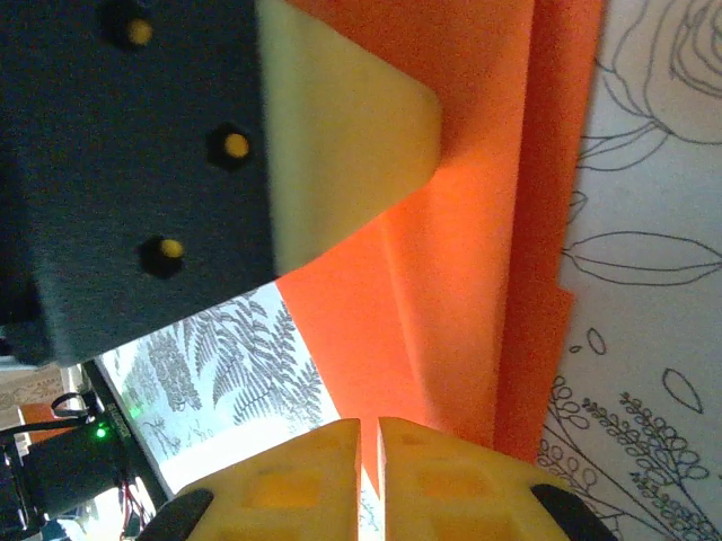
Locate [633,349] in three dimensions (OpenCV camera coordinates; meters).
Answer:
(0.043, 0.013, 0.069)

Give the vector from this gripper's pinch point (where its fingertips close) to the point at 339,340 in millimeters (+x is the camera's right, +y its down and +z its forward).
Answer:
(-8, -16, 29)

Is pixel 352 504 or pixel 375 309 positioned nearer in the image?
pixel 352 504

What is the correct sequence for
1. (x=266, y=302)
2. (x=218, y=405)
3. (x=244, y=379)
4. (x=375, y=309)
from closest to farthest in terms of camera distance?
(x=375, y=309), (x=266, y=302), (x=244, y=379), (x=218, y=405)

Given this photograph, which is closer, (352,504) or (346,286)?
(352,504)

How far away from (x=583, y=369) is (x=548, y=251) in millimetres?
21

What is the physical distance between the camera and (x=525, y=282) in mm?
79

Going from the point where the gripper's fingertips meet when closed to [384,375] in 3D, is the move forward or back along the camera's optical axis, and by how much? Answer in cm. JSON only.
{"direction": "forward", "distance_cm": 1.9}

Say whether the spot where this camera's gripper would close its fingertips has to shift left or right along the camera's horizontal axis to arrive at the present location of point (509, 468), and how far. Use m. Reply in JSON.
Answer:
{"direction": "right", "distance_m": 0.021}

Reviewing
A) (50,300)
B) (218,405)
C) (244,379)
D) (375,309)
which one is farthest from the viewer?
(218,405)

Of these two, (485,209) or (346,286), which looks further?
(346,286)

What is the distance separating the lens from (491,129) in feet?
0.247

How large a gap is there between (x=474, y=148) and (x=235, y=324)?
0.417ft

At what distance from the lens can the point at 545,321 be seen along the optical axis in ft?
0.256

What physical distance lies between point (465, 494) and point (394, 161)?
55 mm

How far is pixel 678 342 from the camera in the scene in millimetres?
64

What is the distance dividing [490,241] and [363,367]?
0.176 ft

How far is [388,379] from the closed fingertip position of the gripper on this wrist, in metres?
0.020

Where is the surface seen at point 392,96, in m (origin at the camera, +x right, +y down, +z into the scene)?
(0.004, -0.027, 0.068)

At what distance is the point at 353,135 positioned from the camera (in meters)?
0.063

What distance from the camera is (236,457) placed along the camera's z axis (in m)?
0.204

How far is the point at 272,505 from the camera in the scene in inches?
2.55

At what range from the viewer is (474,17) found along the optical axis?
0.072 m

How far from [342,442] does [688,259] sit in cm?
6.1

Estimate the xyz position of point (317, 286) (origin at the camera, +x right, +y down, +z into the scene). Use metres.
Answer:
(-0.013, 0.005, 0.123)

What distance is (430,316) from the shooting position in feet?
0.308
